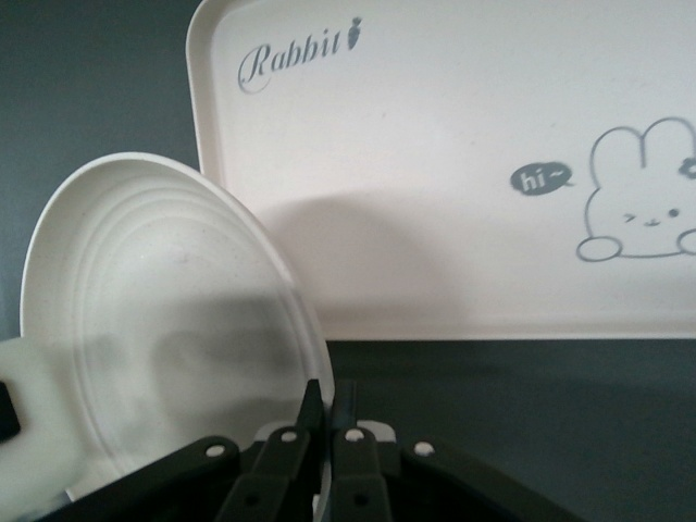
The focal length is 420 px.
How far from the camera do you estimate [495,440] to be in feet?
0.76

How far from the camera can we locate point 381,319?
24.9 cm

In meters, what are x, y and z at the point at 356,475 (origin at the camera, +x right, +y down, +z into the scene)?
(0.001, 0.048, 0.094)

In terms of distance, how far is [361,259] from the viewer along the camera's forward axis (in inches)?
9.77

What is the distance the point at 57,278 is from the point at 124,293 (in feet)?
0.12

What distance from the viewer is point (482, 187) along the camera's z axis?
22.0cm

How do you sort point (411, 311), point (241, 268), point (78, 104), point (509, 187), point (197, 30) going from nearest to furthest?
point (241, 268), point (509, 187), point (411, 311), point (197, 30), point (78, 104)

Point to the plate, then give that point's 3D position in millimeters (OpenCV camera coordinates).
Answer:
(152, 315), at (-100, 27, 212)

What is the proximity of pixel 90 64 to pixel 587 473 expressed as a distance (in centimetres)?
41.9

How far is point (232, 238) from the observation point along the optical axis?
0.18 meters

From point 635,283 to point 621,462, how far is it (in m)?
0.09

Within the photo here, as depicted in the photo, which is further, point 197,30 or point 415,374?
point 197,30

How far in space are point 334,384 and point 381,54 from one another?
17.9 cm

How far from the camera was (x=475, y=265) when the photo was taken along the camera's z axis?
226mm

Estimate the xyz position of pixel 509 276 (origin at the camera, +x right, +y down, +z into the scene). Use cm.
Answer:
(8.3, 0.7, 22.0)

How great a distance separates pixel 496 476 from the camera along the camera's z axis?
98mm

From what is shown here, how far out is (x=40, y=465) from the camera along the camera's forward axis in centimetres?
19.4
